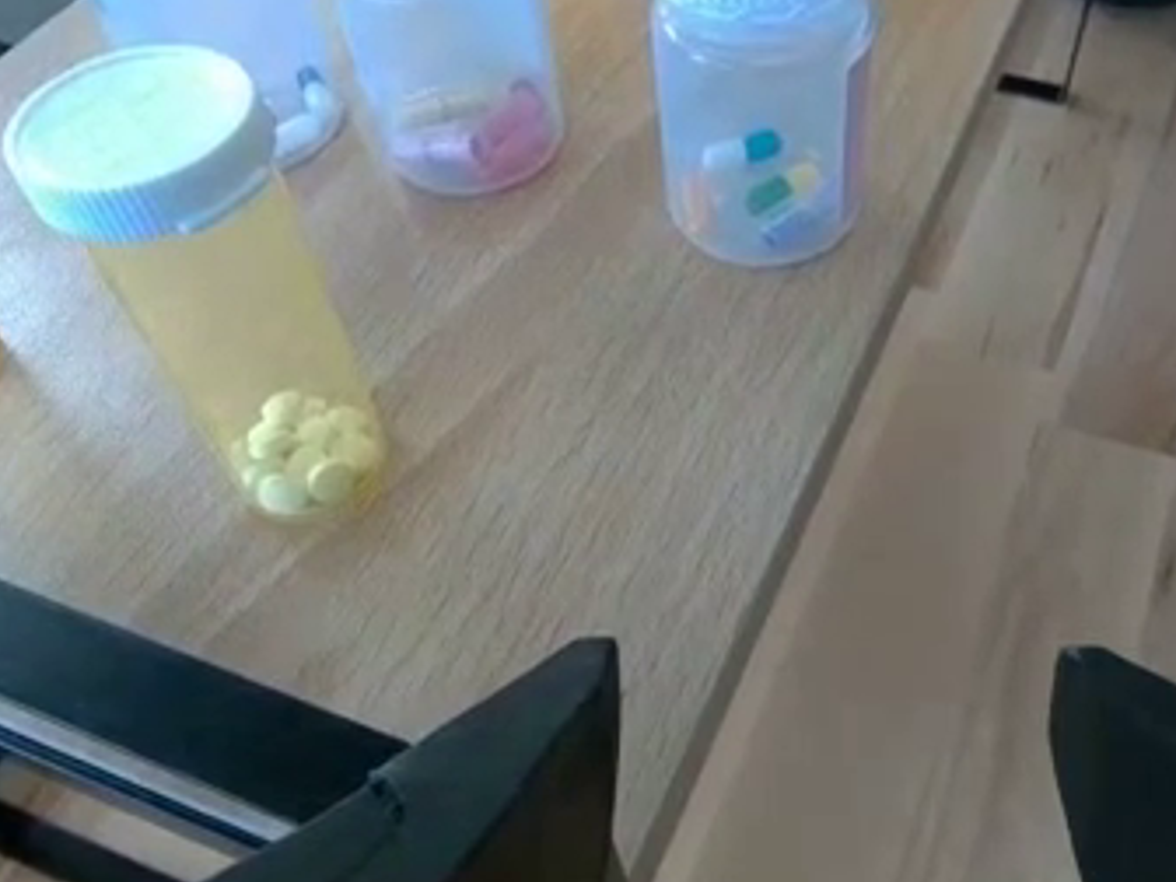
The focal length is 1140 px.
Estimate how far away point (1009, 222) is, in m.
0.419
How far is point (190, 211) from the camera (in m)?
0.118
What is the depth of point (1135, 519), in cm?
33.9
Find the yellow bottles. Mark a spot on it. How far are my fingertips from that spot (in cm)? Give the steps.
Where the fingertips would meet: at (858, 702), depth ≈ 11.0 cm
Yellow bottles: at (201, 264), depth ≈ 12.6 cm
Ahead = object depth - fingertip depth = 12.6 - 11.0 = 1.6 cm
Right of the fingertips ≈ -7.2 cm
Down from the fingertips ≈ -4.6 cm
Distance = √(ahead² + right² + down²) = √(1.6² + (-7.2)² + (-4.6)²) = 8.7 cm
